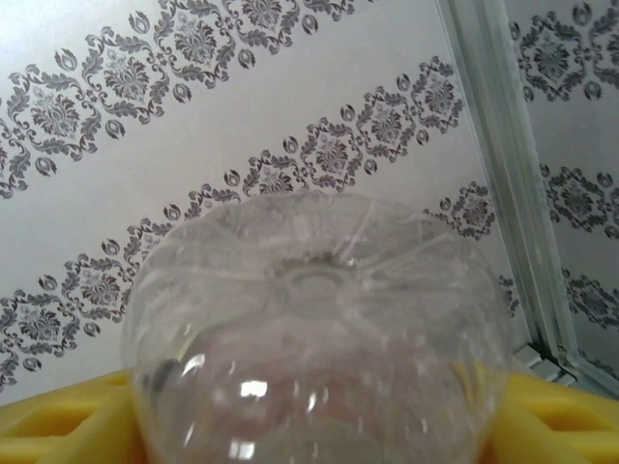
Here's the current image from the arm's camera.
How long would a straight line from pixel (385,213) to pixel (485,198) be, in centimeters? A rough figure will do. 12
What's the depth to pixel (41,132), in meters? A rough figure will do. 0.29
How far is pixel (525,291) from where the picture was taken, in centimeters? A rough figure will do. 46
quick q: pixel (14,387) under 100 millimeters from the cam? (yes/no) No.
